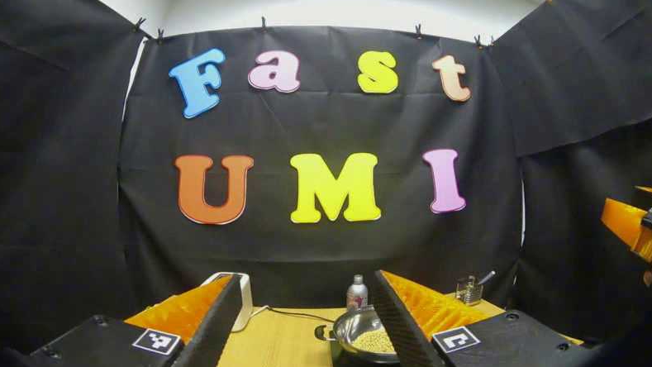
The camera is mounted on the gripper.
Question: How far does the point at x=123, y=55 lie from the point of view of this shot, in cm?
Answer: 83.6

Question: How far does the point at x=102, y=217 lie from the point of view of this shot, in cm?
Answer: 71.6

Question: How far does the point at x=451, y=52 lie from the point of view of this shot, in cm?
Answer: 114.9

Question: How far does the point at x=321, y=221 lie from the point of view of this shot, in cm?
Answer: 98.3

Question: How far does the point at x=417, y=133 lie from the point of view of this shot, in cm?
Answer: 107.0

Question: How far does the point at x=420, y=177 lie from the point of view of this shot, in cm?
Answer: 103.5

